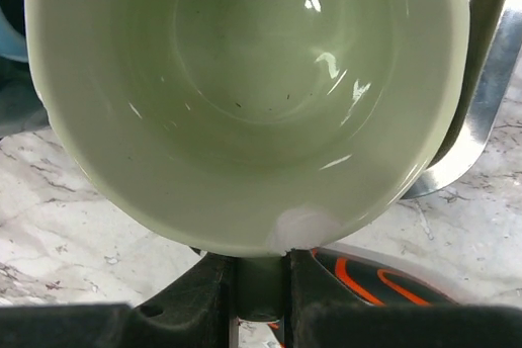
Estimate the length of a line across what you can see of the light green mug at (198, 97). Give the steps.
Real size: about 9.1 cm
Endpoints: (40, 97), (457, 97)
Apparent size = 457 - 40 = 417 px
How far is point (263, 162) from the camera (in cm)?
13.2
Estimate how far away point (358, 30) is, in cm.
14.5
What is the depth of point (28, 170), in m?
0.23
